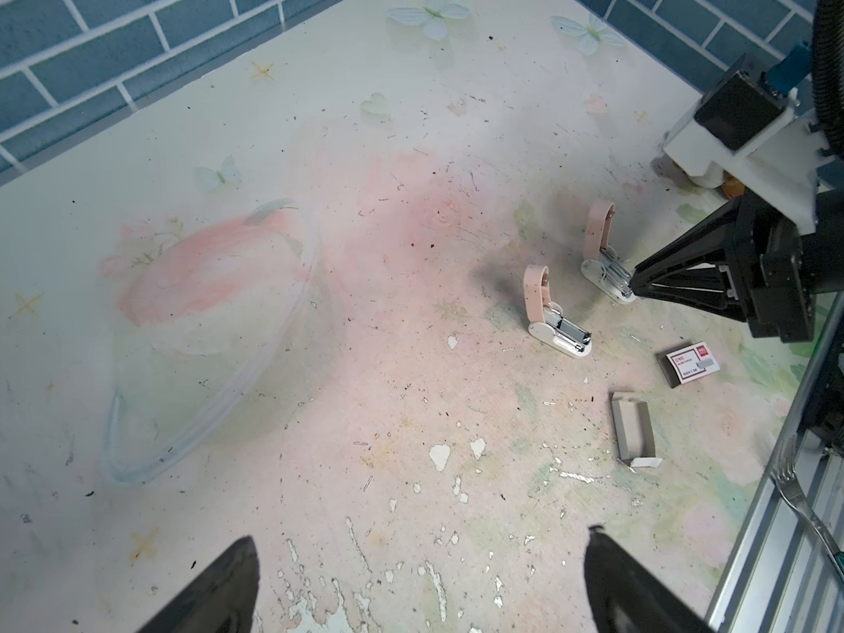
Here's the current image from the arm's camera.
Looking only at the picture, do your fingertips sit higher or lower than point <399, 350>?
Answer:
lower
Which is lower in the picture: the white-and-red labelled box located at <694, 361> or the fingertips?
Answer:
the fingertips
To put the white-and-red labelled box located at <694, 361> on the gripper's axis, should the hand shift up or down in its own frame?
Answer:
down
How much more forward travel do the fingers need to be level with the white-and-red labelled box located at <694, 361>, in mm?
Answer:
251 mm
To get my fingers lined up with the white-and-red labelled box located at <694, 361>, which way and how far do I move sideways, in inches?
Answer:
11.2 in right
